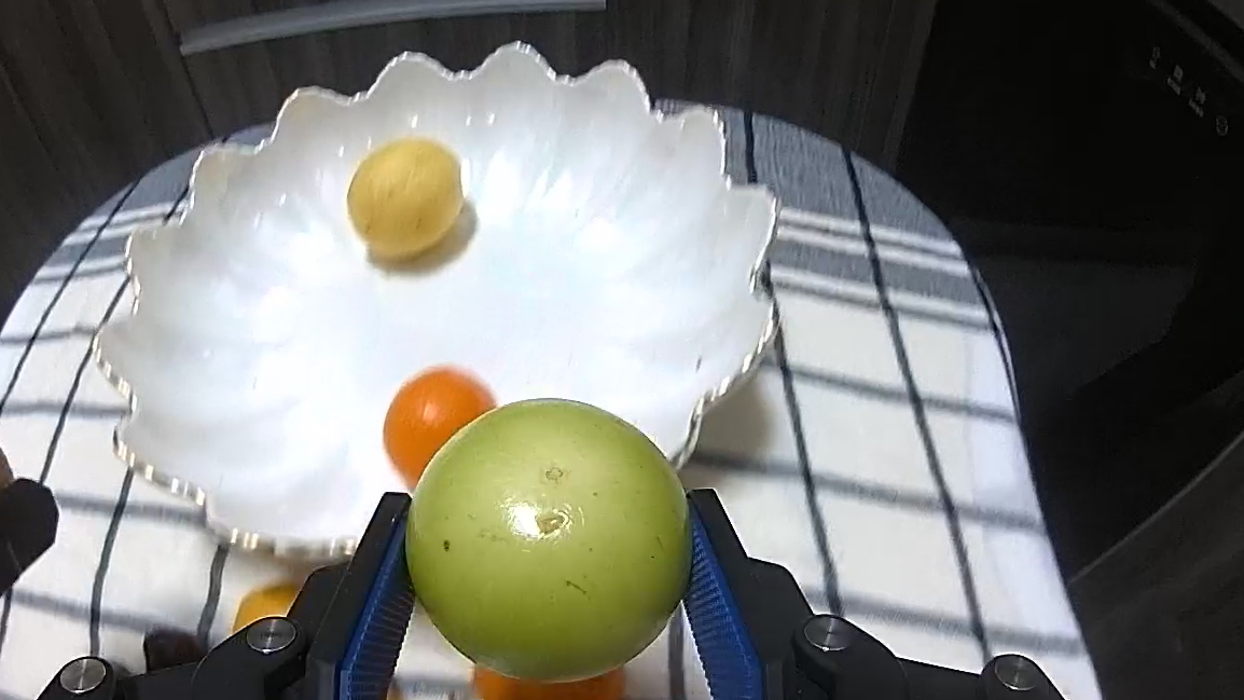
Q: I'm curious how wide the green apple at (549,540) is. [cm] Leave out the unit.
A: 4.3
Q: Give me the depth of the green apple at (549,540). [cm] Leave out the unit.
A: 8.8
